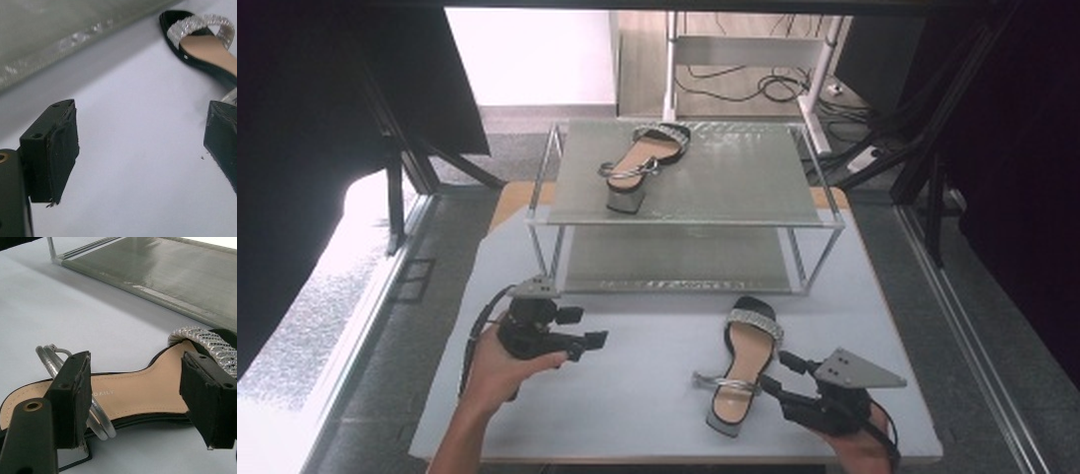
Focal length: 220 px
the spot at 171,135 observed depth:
25.0 centimeters
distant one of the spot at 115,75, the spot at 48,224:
the spot at 115,75
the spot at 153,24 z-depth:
34.7 centimeters
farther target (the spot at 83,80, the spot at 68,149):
the spot at 83,80
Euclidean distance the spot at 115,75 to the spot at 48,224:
17.6 centimeters
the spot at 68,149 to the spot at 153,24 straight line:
31.0 centimeters
